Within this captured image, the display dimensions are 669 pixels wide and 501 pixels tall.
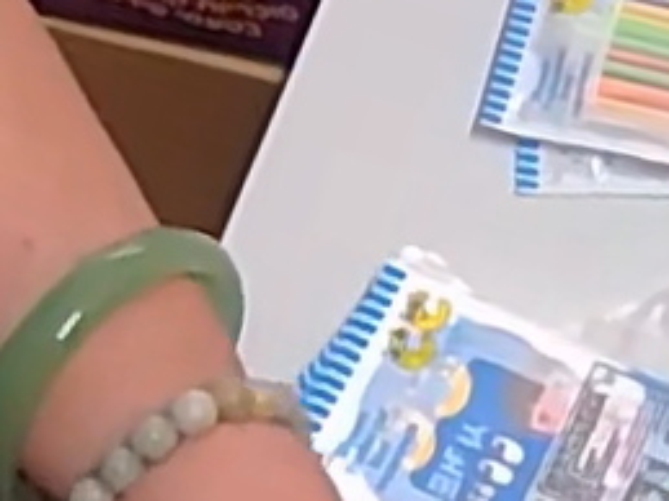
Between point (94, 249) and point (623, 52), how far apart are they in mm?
187

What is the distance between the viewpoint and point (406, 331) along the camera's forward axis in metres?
0.423

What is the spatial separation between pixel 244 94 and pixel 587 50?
33.1 centimetres

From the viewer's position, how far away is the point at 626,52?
46.5cm

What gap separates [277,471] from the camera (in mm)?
330

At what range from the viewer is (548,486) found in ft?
1.328

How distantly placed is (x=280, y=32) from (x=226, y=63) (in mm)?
46

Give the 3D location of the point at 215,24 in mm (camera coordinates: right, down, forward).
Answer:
(-55, -105, 747)

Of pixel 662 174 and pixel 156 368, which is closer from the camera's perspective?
pixel 156 368

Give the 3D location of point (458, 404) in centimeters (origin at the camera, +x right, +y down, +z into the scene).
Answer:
(3.2, 4.0, 41.7)

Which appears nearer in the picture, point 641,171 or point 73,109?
point 73,109

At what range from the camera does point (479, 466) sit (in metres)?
0.409

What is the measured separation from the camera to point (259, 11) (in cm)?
72.4

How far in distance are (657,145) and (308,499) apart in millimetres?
180

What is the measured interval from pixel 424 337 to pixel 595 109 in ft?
0.298

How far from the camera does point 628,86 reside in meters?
0.460

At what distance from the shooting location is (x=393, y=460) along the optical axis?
16.17 inches

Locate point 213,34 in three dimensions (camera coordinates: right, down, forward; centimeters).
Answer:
(-5.7, -10.2, 75.8)

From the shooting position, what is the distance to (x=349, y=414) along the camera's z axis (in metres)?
0.417

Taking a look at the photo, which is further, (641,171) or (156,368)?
(641,171)

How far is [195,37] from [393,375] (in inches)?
14.85
